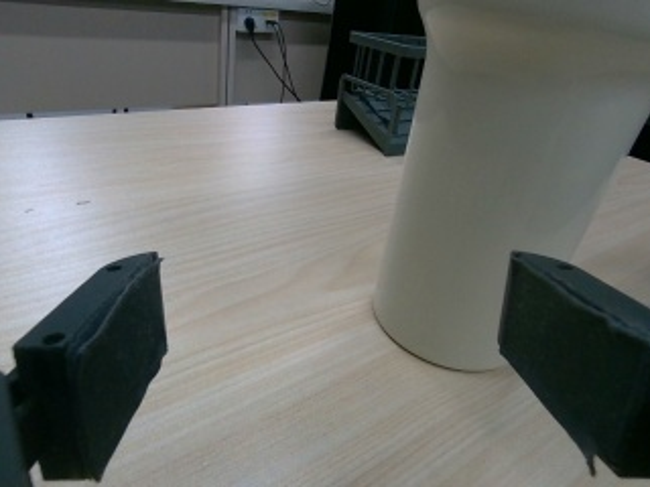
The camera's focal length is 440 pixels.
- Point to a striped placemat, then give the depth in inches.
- I'd need a view that shows the striped placemat, and this one doesn't.
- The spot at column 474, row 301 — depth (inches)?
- 7.2in, roughly.
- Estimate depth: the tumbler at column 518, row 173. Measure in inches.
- Looks like 6.2in.
